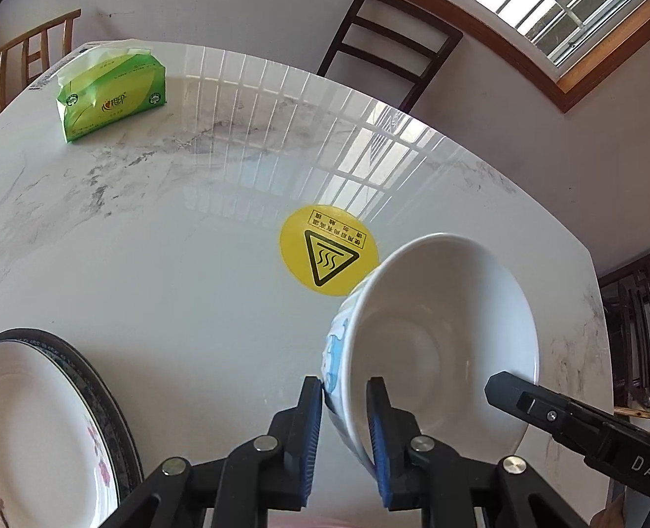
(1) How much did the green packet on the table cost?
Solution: Can't tell from the photo.
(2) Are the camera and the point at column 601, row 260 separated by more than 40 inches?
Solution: yes
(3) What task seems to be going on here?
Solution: A white bowl seems to be being handled or moved above the table.
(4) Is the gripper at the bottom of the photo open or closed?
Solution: Partly open.
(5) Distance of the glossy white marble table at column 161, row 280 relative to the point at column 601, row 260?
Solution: 88.0 inches
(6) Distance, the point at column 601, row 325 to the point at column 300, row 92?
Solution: 29.5 inches
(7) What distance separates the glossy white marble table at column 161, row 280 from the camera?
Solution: 8.4 inches
